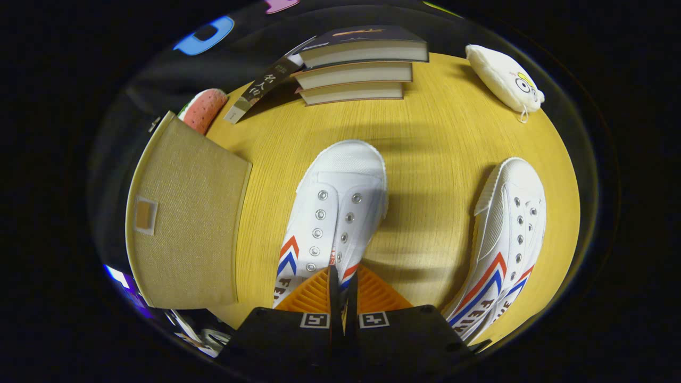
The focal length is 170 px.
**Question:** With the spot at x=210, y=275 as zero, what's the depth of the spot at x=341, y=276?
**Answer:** about -3.9 centimetres

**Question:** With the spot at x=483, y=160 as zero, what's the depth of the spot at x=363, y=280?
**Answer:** about -4.3 centimetres

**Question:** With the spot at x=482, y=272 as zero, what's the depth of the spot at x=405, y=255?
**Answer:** about 6.0 centimetres

